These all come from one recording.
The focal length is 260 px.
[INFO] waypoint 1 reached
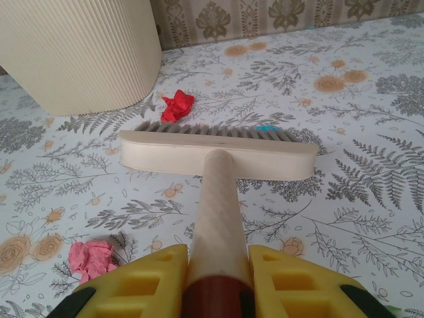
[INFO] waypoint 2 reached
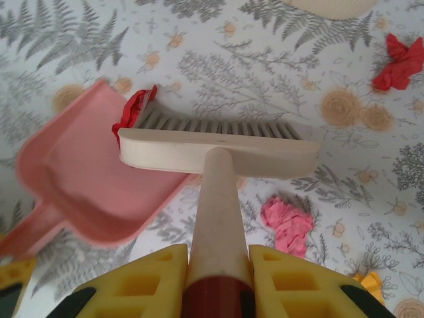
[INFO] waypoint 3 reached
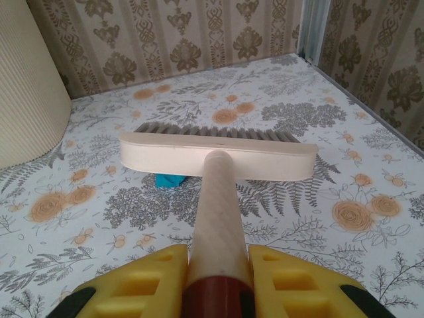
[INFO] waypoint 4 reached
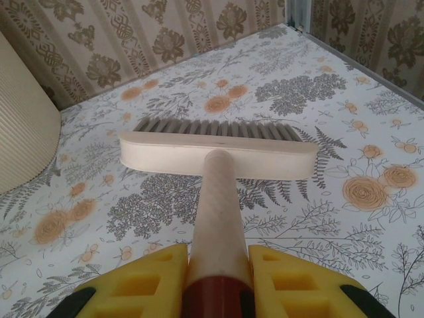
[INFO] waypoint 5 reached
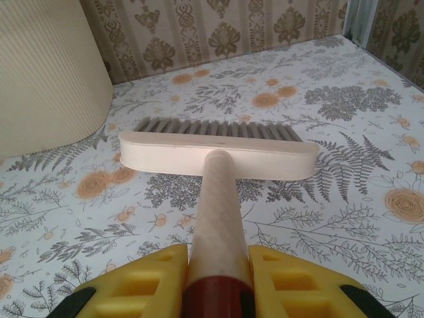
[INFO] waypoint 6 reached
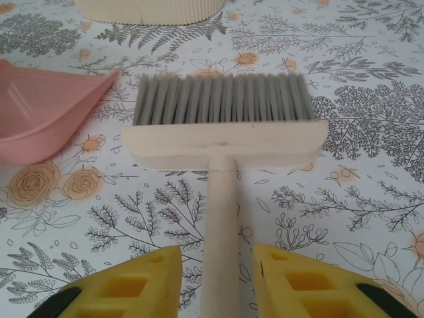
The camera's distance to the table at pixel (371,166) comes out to 198 mm.
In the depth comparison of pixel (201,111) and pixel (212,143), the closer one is pixel (212,143).
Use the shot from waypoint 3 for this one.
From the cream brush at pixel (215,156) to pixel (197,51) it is 450 mm.
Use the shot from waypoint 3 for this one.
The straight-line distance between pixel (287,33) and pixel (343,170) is 394 mm.
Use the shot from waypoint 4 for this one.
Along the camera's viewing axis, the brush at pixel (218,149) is 185 mm out.
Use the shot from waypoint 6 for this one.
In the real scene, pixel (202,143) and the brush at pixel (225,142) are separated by 17 mm, point to point.
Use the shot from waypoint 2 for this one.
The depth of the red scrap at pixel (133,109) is 255 mm.
